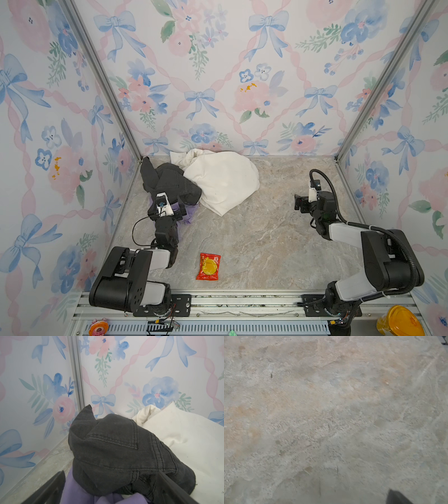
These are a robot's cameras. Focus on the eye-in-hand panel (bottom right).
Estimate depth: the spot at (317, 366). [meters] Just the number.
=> 0.275
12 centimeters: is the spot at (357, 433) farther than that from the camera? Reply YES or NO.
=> YES.
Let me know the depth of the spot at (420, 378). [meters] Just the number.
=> 0.304
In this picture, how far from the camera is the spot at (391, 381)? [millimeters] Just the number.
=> 288
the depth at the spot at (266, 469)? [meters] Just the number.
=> 0.186
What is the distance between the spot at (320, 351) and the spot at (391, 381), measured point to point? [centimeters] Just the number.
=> 12.3
